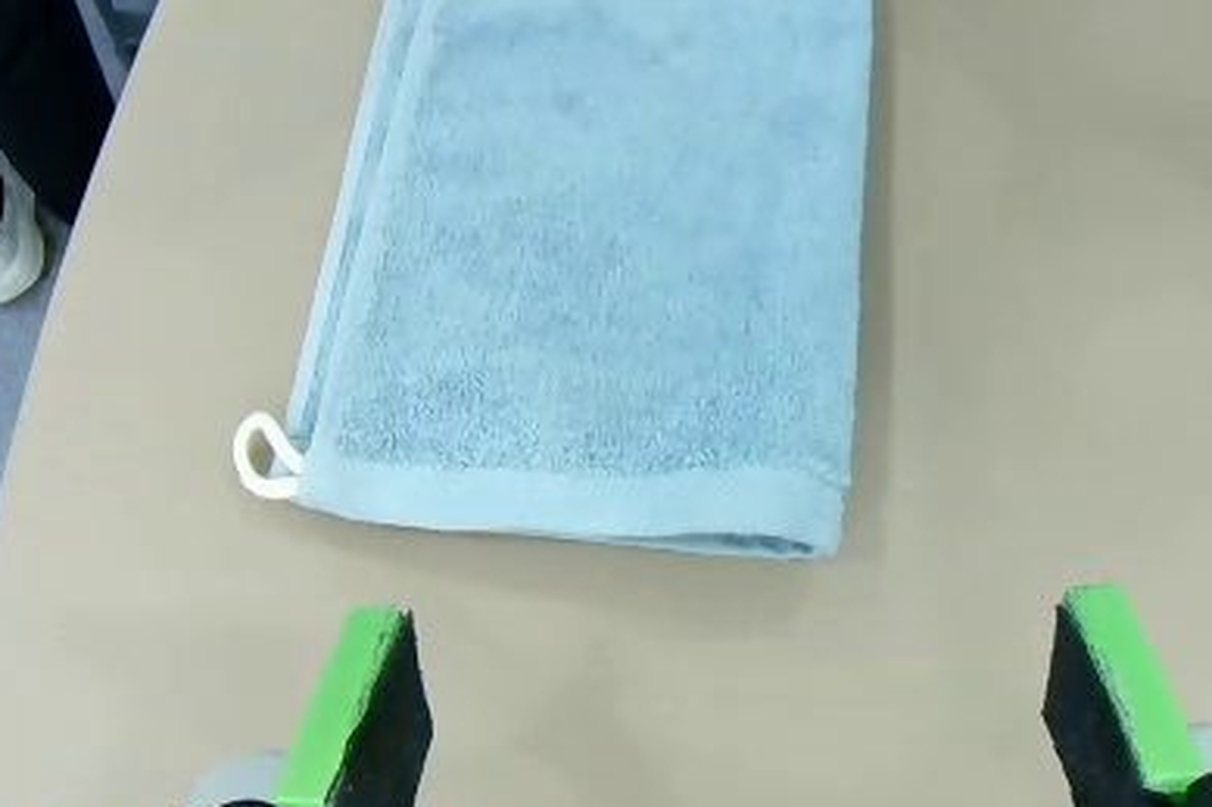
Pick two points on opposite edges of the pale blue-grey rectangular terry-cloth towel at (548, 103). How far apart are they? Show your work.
Physical size ≈ 17.4 cm
Edges: (366, 88), (863, 130)
Size in pixels = √((863 − 366)² + (130 − 88)²) = 499 px
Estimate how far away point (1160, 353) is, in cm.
34.2
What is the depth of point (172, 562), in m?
0.318
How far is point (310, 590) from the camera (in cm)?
31.5
